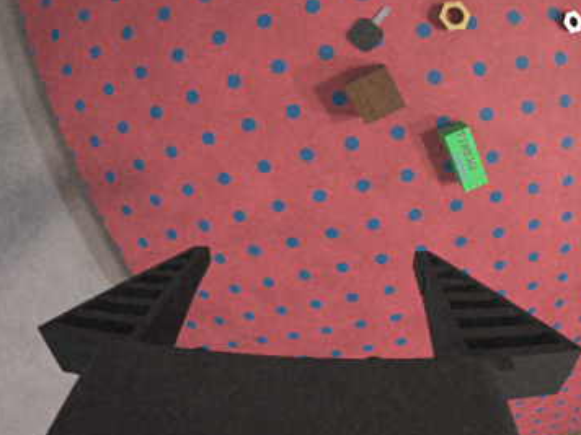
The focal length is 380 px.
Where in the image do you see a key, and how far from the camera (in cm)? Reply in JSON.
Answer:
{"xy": [368, 31], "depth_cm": 30.5}

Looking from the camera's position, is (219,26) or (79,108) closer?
(219,26)

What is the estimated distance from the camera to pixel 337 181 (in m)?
0.379

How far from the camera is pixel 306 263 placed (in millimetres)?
428

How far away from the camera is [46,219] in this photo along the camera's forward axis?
0.514 meters

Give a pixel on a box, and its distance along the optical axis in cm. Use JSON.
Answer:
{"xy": [462, 155], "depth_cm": 31.8}

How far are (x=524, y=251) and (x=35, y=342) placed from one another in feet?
2.170

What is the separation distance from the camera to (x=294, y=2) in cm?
30.5

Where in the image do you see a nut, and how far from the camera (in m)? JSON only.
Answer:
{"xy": [461, 12], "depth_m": 0.277}

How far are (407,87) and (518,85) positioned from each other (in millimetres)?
114

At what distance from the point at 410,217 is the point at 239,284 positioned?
0.220 m

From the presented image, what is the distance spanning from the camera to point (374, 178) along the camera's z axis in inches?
14.61

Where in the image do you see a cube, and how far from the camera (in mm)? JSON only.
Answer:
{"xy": [374, 93], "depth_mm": 297}

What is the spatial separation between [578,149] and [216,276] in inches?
17.69

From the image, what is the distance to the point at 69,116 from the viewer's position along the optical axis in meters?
0.383

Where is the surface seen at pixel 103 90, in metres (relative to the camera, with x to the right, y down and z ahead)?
(-0.208, -0.140, 0.365)

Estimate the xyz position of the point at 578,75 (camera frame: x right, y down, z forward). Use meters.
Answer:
(0.287, -0.152, 0.283)

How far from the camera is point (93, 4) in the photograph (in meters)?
0.322

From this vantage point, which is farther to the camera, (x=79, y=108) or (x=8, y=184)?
(x=8, y=184)

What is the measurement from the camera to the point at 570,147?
0.318 m

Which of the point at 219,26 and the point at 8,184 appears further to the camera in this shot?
the point at 8,184
